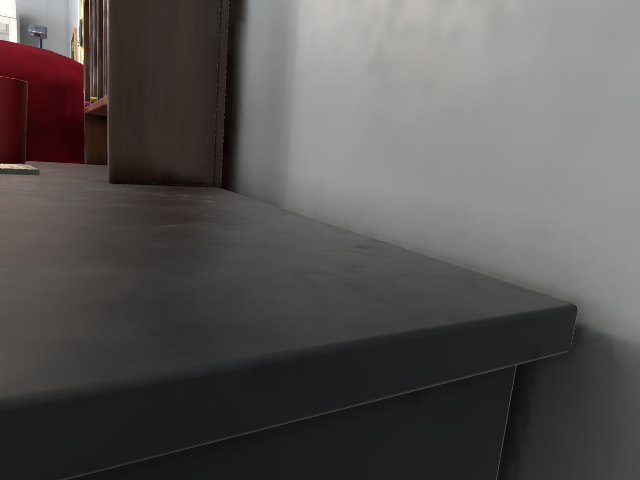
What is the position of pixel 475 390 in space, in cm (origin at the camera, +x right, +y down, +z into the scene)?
(7.6, 7.3, 22.3)

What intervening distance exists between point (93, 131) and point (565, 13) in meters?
0.91

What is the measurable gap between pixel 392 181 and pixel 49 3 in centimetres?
542.5

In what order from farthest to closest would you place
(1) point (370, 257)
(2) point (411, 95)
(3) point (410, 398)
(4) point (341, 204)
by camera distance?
(4) point (341, 204) → (2) point (411, 95) → (1) point (370, 257) → (3) point (410, 398)

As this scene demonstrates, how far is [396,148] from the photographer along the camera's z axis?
359mm

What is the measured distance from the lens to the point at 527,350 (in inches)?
7.99

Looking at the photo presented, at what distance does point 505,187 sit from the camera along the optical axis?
0.900ft

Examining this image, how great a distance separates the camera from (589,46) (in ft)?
0.76

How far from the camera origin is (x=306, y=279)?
8.72 inches

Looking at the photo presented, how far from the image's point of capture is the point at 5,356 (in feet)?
0.40

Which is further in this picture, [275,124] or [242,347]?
[275,124]

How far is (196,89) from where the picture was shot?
2.028 ft

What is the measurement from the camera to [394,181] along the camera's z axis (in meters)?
0.36

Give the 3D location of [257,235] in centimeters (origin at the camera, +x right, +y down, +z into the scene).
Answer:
(-4.4, -0.3, 32.3)

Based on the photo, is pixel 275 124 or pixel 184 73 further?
pixel 184 73

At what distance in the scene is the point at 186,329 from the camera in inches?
5.91

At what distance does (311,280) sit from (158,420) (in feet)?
0.36

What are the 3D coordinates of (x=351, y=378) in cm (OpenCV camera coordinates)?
(1.1, 4.6, 15.3)

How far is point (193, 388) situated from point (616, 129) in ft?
0.73

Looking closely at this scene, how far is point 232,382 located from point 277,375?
1.4cm

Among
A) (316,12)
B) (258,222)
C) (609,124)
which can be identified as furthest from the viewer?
(316,12)

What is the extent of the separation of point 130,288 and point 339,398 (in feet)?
0.32

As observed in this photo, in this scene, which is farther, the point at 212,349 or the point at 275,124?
the point at 275,124
